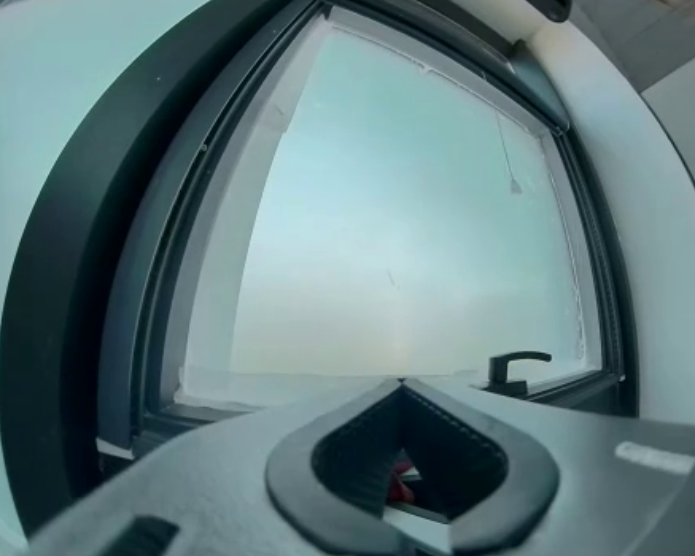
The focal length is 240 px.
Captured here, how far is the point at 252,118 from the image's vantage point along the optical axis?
27.9 centimetres

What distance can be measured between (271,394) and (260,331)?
0.067 metres

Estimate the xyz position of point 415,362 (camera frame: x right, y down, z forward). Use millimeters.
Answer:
(84, 110, 290)

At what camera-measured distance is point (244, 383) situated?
23.8cm

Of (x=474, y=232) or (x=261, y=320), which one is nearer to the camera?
(x=261, y=320)

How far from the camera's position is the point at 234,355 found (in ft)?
0.792

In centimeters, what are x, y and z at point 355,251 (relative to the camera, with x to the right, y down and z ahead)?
(1.0, -3.3, 30.3)

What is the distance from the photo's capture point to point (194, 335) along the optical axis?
0.235 m

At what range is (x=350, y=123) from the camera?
35.0 centimetres

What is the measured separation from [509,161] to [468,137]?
14.1cm

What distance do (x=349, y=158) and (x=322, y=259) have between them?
0.164m

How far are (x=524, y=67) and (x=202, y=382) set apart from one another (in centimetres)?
144.2

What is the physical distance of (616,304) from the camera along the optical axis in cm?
35.6

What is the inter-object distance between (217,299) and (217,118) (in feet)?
0.595

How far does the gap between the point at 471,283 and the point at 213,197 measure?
14.36 inches

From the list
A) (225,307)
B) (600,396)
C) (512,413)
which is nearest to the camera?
(512,413)

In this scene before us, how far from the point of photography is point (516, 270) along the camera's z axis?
38.3 cm

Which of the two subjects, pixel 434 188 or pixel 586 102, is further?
pixel 586 102

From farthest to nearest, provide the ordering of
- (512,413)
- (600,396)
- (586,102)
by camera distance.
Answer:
(586,102) > (600,396) > (512,413)

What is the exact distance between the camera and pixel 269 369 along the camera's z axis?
9.74 inches

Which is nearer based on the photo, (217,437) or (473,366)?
(217,437)

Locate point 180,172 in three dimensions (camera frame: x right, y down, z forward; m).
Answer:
(-0.145, -0.086, 0.181)

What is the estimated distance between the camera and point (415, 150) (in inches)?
14.84
